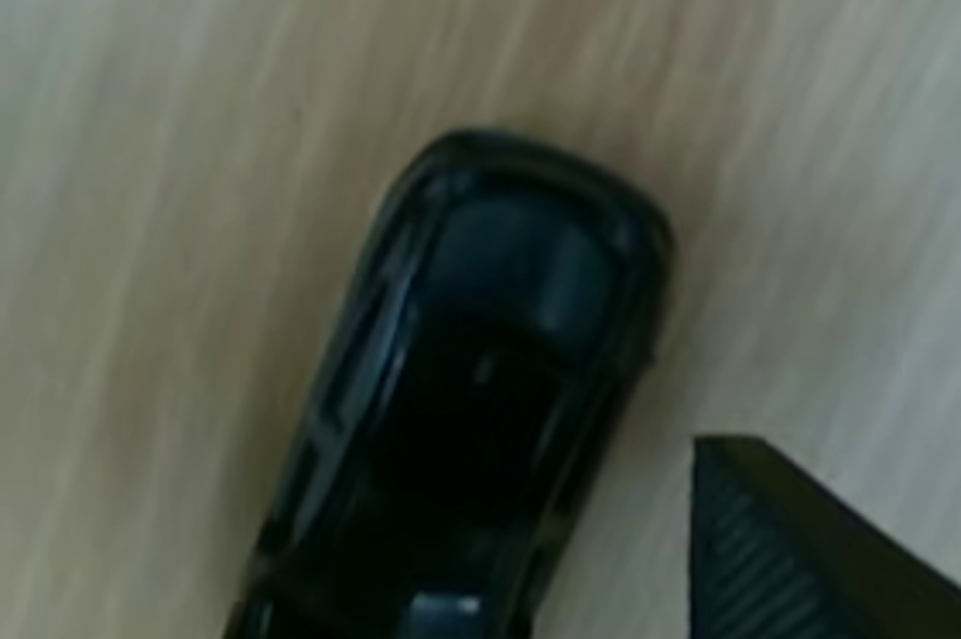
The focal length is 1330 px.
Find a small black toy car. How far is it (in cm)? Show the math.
Location: (490, 346)
Endpoints: (308, 408), (575, 515)
Span in the image = √((575 - 308)² + (515 - 408)²) = 288 px
Real span ≈ 2.7 cm
Distance = focal length × real span / span in the image = 1330 × 2.7 / 288 = 12.5 cm
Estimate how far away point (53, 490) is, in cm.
14.3
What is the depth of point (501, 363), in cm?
11.9
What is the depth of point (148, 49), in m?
0.13
